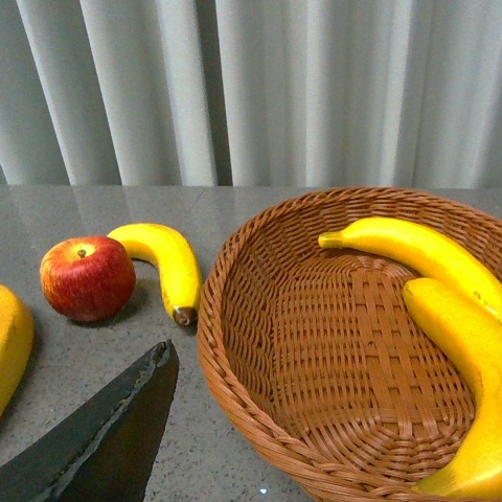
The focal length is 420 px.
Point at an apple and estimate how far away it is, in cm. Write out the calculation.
Position in the image: (86, 272)
Opposite edges: (81, 238), (95, 320)
Size in the image = √((95 − 81)² + (320 − 238)²) = 83 px
Real size ≈ 7.1 cm
Distance = focal length × real size / size in the image = 420 × 7.1 / 83 = 35.9 cm
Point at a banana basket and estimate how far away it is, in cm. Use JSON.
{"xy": [318, 365], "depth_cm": 29.5}
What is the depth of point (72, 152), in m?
0.63
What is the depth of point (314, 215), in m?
0.42
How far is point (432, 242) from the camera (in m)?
0.37
